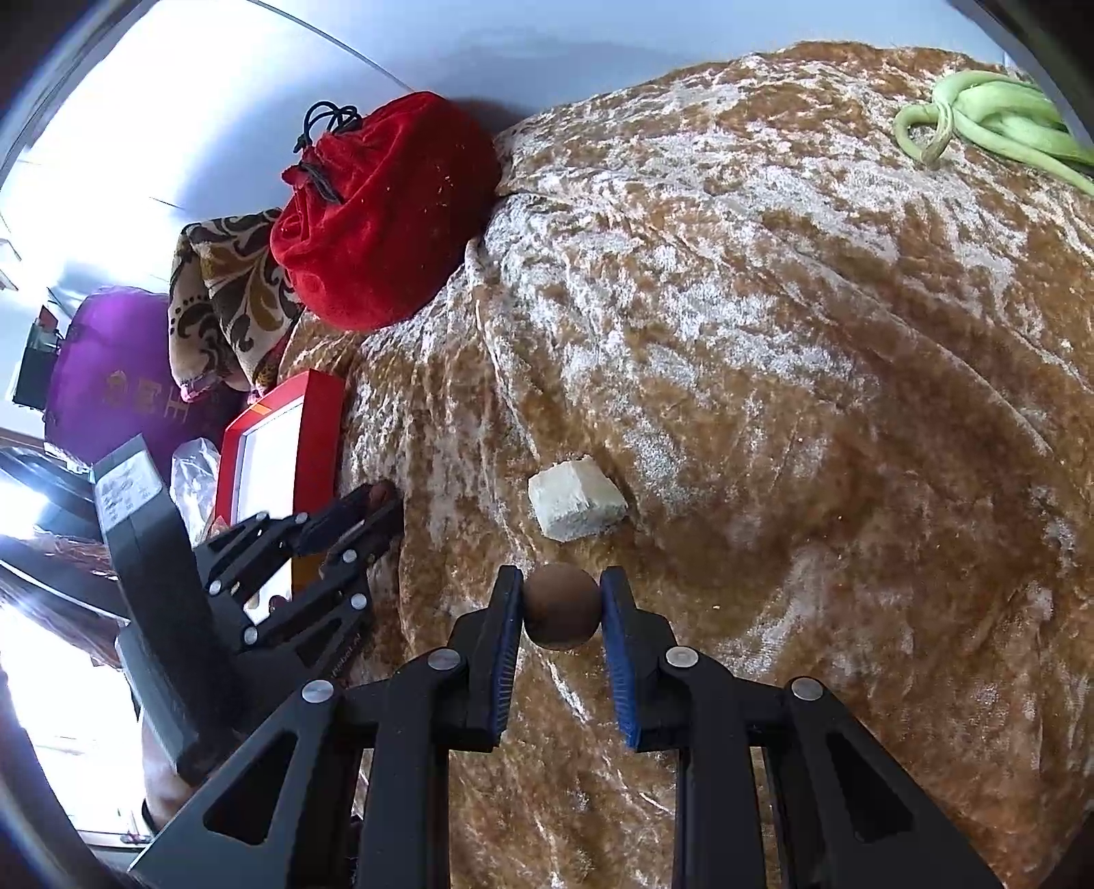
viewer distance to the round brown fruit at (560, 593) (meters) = 0.111
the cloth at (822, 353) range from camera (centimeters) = 11.0
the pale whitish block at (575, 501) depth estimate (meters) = 0.136
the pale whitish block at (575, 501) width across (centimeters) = 2.8
